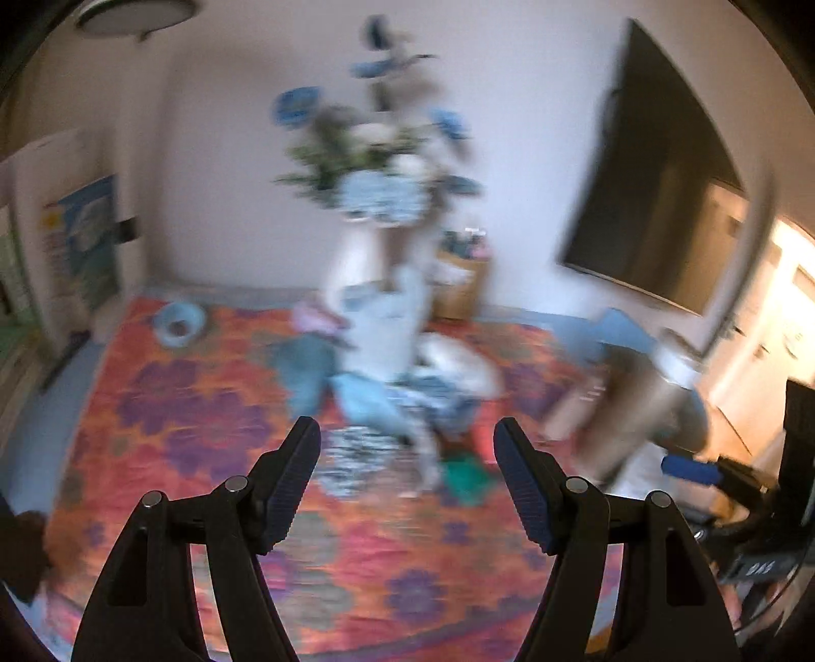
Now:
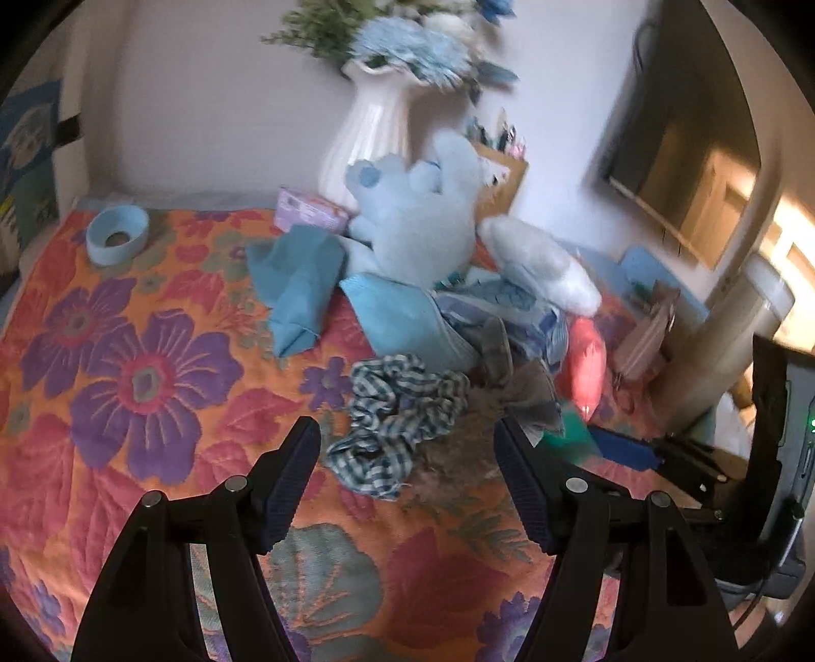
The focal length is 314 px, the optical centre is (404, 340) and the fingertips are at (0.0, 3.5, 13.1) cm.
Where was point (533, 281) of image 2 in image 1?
[450, 380]
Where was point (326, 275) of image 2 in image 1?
[324, 373]
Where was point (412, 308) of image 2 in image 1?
[377, 397]
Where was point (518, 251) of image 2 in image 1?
[439, 362]
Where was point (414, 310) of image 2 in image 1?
[378, 398]
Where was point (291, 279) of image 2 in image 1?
[302, 372]
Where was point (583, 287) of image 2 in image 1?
[484, 382]
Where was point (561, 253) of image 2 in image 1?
[469, 362]
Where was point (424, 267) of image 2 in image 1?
[385, 370]
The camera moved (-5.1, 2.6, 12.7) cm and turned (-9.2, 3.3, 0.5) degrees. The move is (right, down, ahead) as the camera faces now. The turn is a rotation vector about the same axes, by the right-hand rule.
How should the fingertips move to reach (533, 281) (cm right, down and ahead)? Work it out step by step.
In image 1: (450, 380)
Lens distortion: small
Corrected for the turn = (450, 380) rotated by (9.2, -3.3, -0.5) degrees = (431, 329)
Disparity in x = 431 - 533 = -102 px
Pixels from centre = 431 - 404 = 27 px
Depth = (focal length · move right - pixels from centre · move ahead) / disparity = (314 · (-5.1) - 27 · 12.7) / (-102) = (-1601.4 - 342.9) / (-102) = -1944.3 / (-102) = 19.1 cm
Right of the camera ≈ 8.4 cm
Down from the camera ≈ -3.8 cm
From the fingertips = (right, down, depth) - fingertips = (8.4, -3.8, 19.1) - (0.0, 3.5, 13.1) = (8.4, -7.3, 6.0) cm
Would the fingertips close on that exact spot? no
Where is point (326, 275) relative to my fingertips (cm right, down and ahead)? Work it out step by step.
In image 1: (324, 373)
Lens distortion: too large to triangulate
Depth by eye ≈ 19.5 cm
Right of the camera ≈ -5.0 cm
Down from the camera ≈ -4.2 cm
From the fingertips = (right, down, depth) - fingertips = (-5.0, -4.2, 19.5) - (0.0, 3.5, 13.1) = (-5.0, -7.7, 6.4) cm
Would the fingertips close on that exact spot? no
